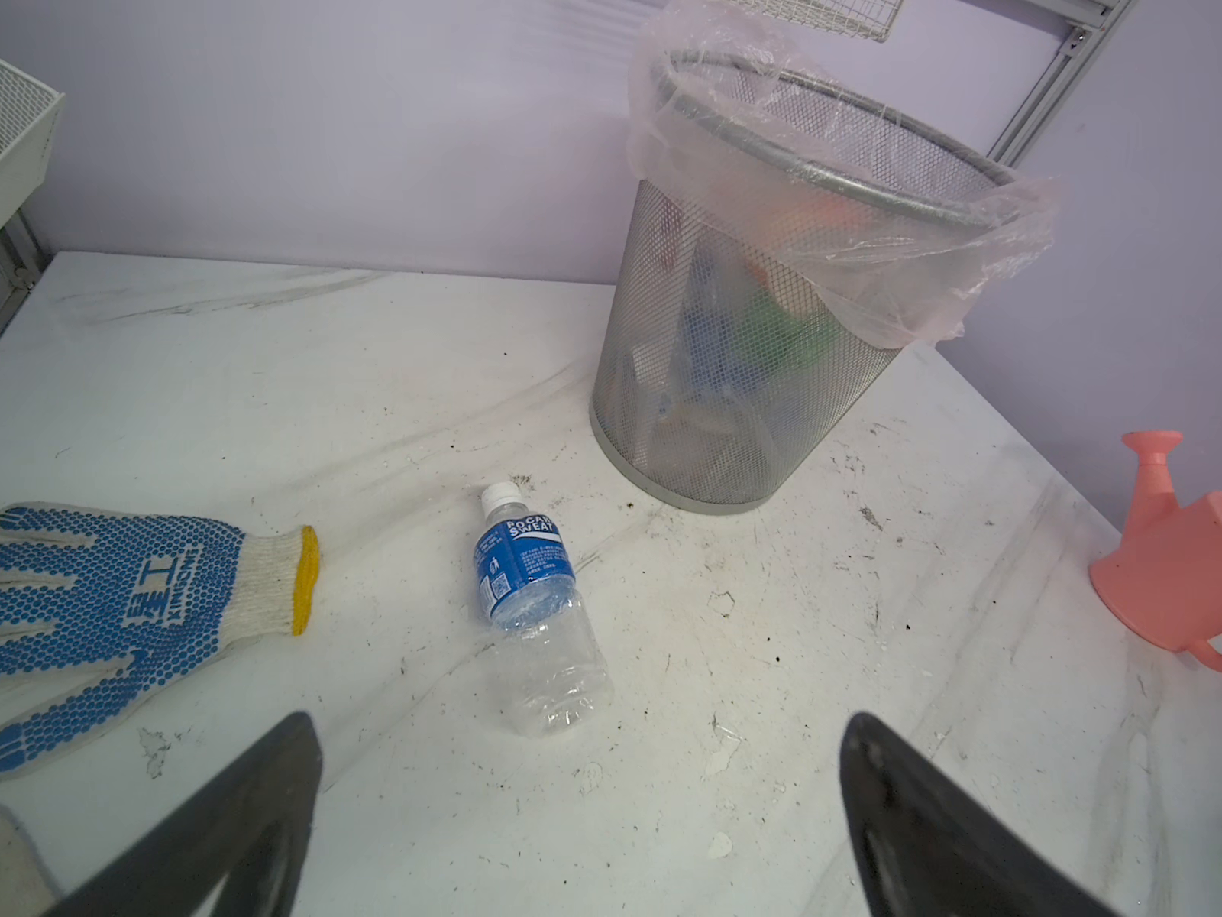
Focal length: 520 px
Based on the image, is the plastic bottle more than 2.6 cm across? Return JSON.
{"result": true}
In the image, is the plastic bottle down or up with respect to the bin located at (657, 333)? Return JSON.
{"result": "down"}
